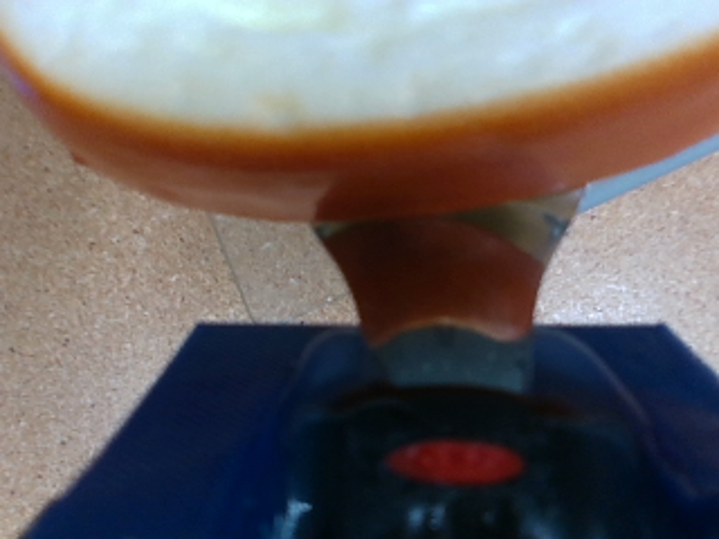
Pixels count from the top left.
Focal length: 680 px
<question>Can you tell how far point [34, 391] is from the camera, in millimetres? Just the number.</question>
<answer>295</answer>
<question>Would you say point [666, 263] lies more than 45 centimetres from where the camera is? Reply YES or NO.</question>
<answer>NO</answer>
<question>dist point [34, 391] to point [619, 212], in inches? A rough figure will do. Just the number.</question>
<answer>10</answer>
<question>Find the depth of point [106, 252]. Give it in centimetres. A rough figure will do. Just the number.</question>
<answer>30</answer>
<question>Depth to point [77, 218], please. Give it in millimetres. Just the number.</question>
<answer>300</answer>
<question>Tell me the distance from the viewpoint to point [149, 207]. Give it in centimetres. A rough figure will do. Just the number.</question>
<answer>30</answer>
